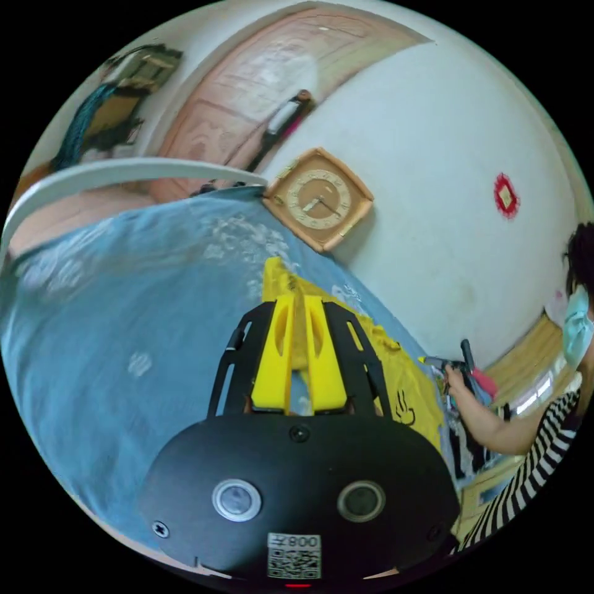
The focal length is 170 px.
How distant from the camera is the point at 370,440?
4.3 centimetres

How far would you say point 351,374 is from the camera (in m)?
0.07

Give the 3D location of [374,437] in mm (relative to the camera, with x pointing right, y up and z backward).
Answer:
(25, -45, -44)

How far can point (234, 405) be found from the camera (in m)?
0.06

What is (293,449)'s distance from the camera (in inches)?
1.65

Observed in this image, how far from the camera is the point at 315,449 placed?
4.2 cm

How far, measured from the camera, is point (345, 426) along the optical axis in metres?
0.05

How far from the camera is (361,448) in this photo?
0.135 feet

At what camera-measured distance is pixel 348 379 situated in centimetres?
6.9

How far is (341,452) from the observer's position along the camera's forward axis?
0.133 ft
